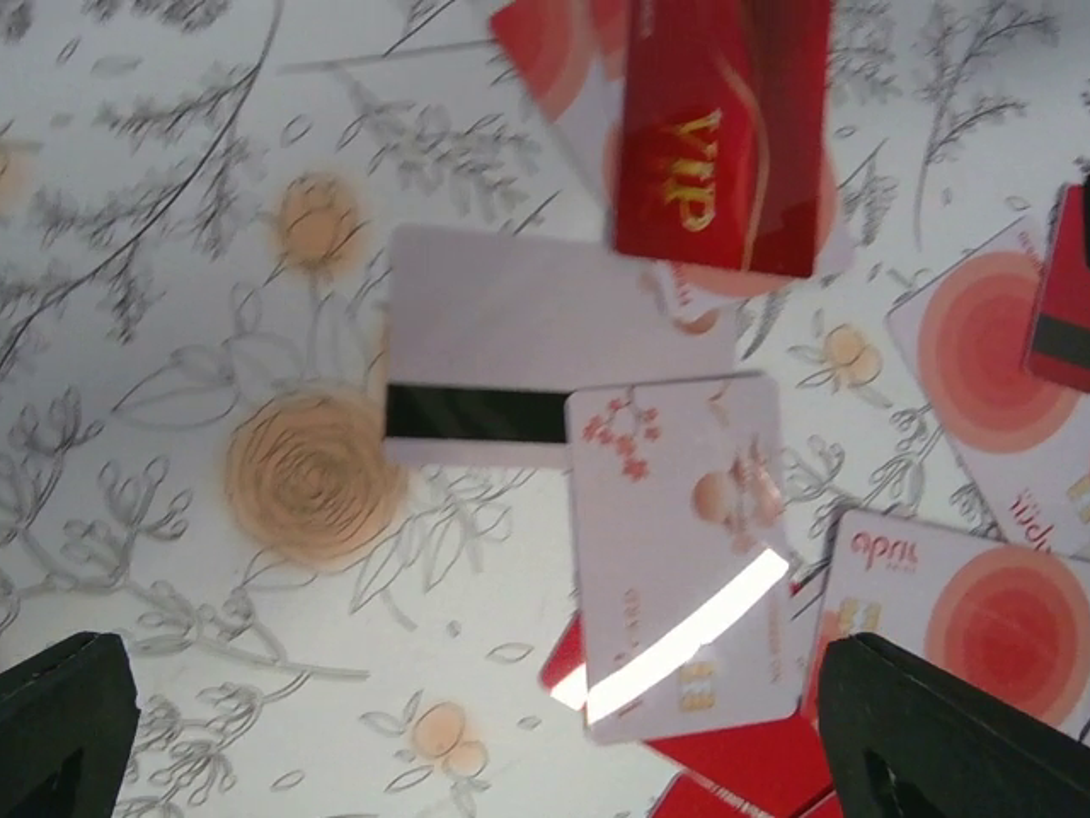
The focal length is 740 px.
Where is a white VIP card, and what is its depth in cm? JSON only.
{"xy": [685, 558], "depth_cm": 17.9}
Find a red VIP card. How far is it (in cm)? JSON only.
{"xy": [719, 157], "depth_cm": 17.8}
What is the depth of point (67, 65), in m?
0.153
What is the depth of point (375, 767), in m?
0.168
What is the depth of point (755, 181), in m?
0.180
